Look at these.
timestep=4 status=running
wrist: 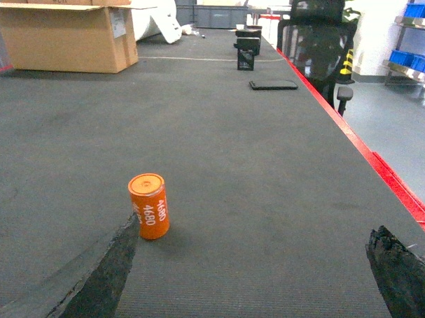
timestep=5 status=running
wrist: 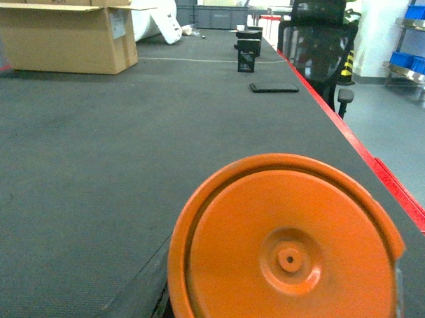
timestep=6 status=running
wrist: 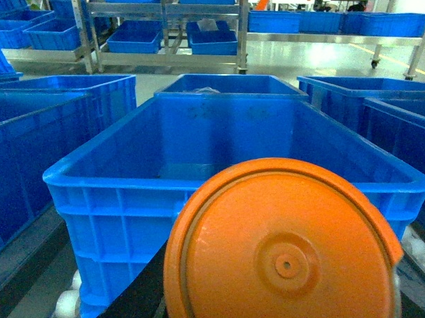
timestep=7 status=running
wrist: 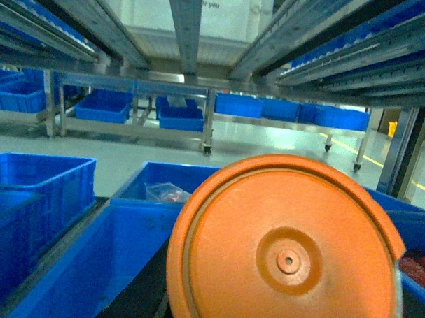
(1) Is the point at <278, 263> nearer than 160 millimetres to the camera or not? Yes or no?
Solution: yes
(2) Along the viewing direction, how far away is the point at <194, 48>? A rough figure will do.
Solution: 564 millimetres
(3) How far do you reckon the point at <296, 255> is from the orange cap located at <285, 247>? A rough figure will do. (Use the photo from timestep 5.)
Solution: 3 millimetres
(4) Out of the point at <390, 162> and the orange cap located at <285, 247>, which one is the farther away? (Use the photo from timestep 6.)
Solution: the point at <390, 162>
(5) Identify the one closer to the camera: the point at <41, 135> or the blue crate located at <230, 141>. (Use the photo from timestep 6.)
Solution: the point at <41, 135>
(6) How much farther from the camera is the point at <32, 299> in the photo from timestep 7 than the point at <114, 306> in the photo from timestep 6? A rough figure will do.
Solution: 213 millimetres
